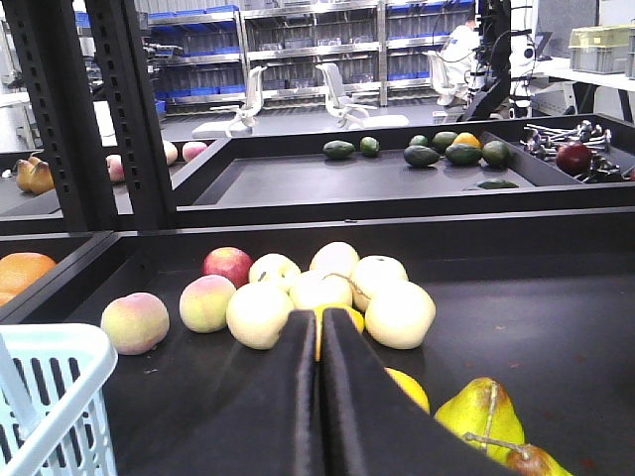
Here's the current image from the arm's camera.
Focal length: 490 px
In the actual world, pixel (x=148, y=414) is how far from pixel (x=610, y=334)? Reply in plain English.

Pixel (x=148, y=414) and pixel (x=610, y=334) are 53.2 centimetres apart.

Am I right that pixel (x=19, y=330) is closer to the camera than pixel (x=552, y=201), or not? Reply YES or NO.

YES

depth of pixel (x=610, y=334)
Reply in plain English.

Measured from the camera, pixel (x=610, y=334) is 58.4 centimetres away.

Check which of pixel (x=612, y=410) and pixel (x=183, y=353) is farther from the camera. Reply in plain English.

Of the pair pixel (x=612, y=410) and pixel (x=183, y=353), the one farther out is pixel (x=183, y=353).

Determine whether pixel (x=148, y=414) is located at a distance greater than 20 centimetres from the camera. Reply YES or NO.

YES

